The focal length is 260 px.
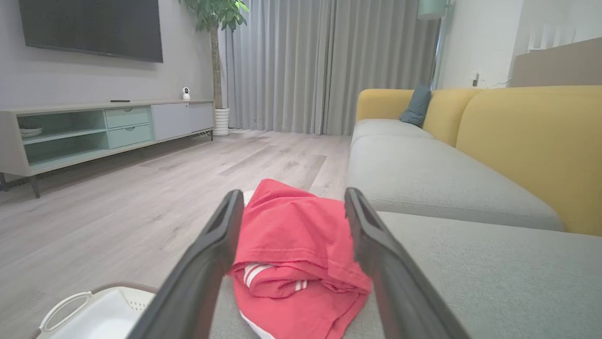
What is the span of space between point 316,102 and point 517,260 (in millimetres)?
3633

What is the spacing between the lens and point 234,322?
279 millimetres

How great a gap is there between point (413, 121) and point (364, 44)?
1.743 m

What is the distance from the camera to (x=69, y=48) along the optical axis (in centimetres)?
168.6

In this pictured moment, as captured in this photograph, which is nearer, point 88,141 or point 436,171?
point 436,171

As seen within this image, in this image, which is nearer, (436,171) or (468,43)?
(436,171)

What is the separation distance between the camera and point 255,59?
3907 mm

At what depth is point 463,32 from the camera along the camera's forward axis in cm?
252.1

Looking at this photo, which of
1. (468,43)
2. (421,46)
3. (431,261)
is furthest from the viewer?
(421,46)

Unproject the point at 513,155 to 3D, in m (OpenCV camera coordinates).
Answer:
(0.821, -0.052, 0.990)

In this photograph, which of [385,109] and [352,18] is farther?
[352,18]

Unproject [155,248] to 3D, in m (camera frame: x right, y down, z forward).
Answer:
(-0.584, 0.318, 0.990)

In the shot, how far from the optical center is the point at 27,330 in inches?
23.59

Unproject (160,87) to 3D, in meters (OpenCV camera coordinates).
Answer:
(-1.514, -0.881, 2.698)

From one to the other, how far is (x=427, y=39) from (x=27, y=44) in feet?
13.100

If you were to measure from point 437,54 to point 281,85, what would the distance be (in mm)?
2161

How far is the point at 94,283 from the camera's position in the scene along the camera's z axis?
0.789 metres

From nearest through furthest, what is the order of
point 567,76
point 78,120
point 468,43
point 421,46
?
point 567,76, point 78,120, point 468,43, point 421,46

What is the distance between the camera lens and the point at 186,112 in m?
2.611

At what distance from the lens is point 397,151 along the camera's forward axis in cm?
118.1

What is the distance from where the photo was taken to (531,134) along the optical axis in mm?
905

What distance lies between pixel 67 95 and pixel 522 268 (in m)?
2.583

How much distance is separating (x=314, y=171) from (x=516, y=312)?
1.804 metres
